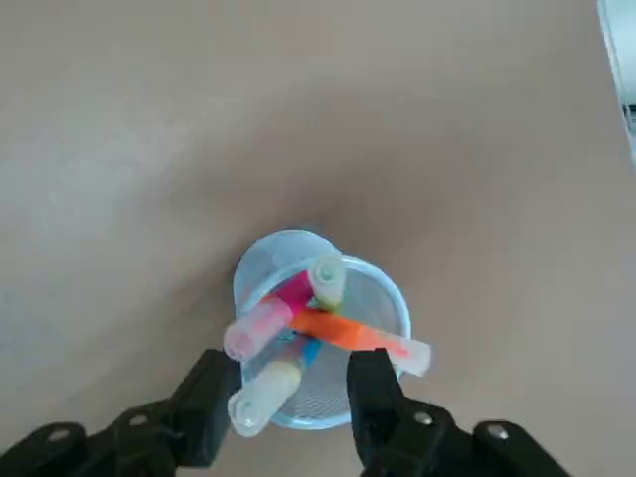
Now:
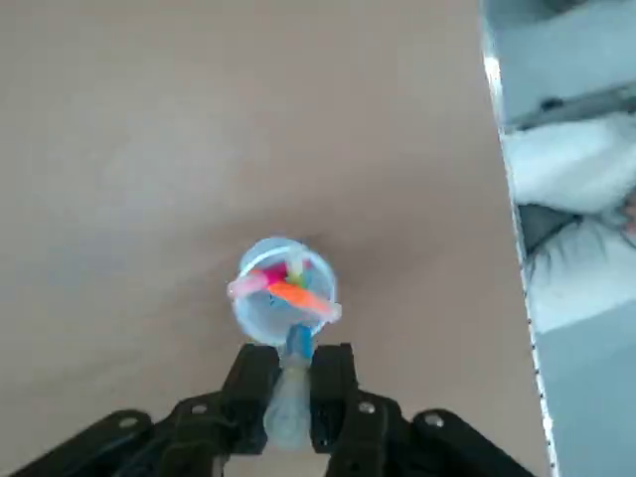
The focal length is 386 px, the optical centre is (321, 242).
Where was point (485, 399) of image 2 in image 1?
[610, 376]
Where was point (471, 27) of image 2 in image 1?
out of view
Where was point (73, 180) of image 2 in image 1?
out of view
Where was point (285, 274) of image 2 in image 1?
[311, 296]
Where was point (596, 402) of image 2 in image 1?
out of view
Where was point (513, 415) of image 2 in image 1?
out of view
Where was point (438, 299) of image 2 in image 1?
[532, 262]
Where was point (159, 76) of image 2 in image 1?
out of view
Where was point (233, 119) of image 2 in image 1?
[151, 53]
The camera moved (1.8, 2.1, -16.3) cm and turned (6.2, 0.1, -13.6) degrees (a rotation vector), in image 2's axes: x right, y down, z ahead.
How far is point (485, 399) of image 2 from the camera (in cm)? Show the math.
Same point in image 1: (610, 376)
Lens distortion: small
With the camera's turn undone = (610, 376) rotated by (-6.2, -0.1, 13.6) degrees = (578, 493)
Parallax in y = 493 - 399 = 94 px
Pixels from centre = 493 - 242 = 251 px
Depth = (focal length · move down - pixels from centre · move ahead) / parallax = (386 · 2.1 - 251 · (-16.3)) / 94 = (810.6 - (-4091.3)) / 94 = 4901.9 / 94 = 52.1 cm
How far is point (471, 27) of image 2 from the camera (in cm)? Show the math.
Same point in image 1: out of view, so can't triangulate
Depth by eye ≈ 43.4 cm
